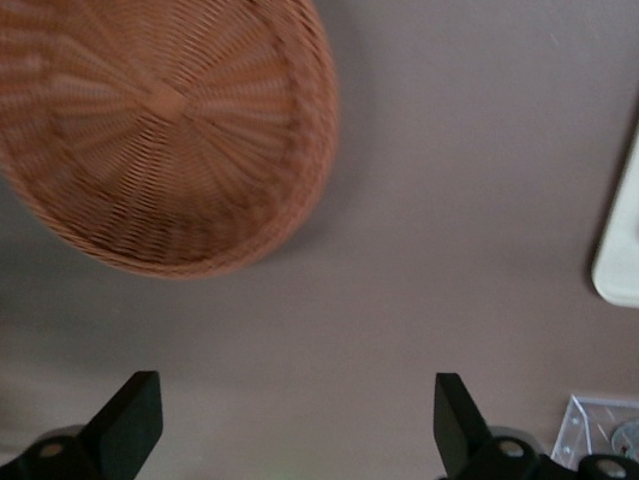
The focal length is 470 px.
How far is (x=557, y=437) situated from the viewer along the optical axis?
0.516 m

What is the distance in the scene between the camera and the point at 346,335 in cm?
48.9

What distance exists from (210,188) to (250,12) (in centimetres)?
15.2

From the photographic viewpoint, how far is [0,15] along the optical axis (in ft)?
1.170

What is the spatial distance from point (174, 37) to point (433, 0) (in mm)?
212

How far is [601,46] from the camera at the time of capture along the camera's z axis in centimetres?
36.6

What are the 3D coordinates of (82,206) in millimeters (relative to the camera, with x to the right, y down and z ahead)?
(-214, -31, 426)

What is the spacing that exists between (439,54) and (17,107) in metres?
0.356

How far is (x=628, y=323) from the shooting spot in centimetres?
45.6

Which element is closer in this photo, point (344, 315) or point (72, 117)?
point (72, 117)

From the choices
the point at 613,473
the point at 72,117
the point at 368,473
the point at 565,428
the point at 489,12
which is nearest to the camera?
the point at 613,473

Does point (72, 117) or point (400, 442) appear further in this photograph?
point (400, 442)

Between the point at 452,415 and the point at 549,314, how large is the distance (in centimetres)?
39.1

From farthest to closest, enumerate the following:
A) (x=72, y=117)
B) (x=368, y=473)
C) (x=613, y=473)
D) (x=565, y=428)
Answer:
(x=368, y=473), (x=565, y=428), (x=72, y=117), (x=613, y=473)

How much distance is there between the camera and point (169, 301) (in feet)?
1.611

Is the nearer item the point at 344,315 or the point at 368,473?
the point at 344,315

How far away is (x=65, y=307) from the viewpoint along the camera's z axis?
19.85 inches

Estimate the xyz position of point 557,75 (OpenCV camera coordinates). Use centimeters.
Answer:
(19.9, -13.7, 37.7)

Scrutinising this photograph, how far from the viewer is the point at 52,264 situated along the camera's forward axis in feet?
1.593

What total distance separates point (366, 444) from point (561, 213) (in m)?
0.334

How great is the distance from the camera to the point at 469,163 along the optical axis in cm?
41.0

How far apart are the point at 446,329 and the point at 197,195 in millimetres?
280

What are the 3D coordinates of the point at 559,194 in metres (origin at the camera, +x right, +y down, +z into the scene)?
(0.218, -0.042, 0.414)
